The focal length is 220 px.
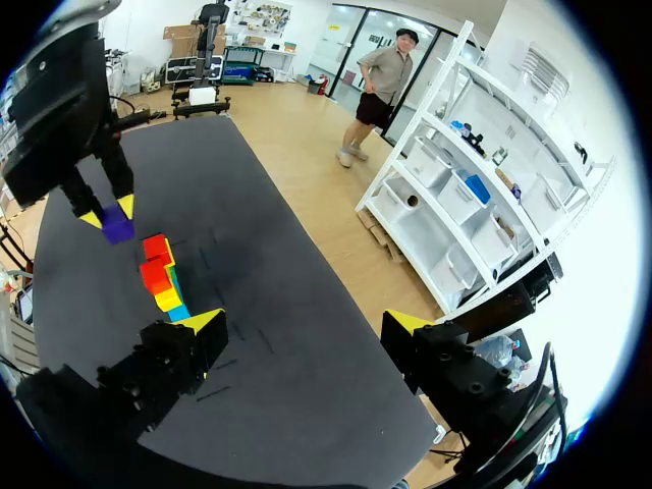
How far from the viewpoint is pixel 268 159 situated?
69.98 inches

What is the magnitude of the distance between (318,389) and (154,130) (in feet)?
2.74

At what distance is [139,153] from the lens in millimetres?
436

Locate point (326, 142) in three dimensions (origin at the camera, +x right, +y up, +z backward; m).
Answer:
(0.166, 1.090, -2.294)

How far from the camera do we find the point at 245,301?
0.34m

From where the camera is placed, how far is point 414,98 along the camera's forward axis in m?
2.34

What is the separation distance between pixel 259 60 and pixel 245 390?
399.6 centimetres

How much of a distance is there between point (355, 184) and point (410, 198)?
76.1cm

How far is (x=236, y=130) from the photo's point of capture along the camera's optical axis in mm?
624

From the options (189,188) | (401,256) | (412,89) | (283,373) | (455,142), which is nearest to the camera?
(283,373)

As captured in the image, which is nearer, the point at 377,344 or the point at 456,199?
the point at 377,344

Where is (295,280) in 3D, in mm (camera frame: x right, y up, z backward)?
(-29, -80, -390)

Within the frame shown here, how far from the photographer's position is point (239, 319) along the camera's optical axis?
0.31m

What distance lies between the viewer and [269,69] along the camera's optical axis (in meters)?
2.90

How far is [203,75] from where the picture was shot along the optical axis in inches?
58.89

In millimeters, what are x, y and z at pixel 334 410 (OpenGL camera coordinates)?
(37, -281, -265)

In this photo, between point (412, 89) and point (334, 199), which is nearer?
point (334, 199)

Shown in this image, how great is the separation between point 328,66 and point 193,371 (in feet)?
14.68

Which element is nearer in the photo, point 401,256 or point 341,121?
point 401,256

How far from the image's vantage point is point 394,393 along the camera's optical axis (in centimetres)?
30.3

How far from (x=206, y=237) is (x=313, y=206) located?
1280mm

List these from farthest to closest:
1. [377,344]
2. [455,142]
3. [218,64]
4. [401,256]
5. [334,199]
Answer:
[218,64] → [334,199] → [401,256] → [455,142] → [377,344]

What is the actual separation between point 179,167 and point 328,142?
213.1 cm
